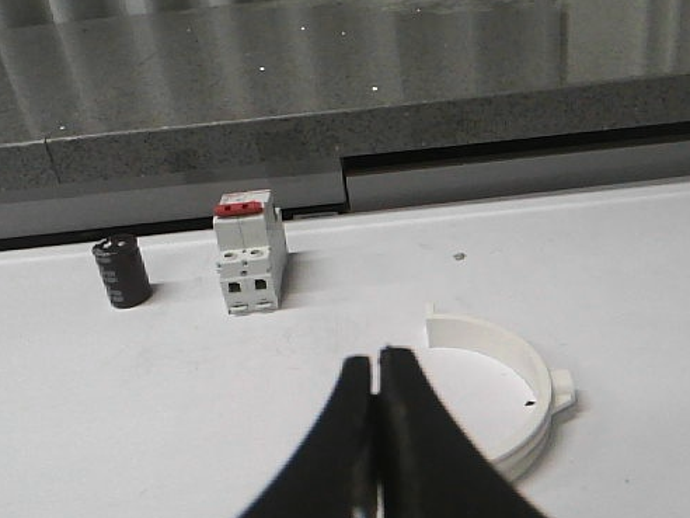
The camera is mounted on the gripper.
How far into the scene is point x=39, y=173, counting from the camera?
57.6cm
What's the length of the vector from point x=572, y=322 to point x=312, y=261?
20.1cm
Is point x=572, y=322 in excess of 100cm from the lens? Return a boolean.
false
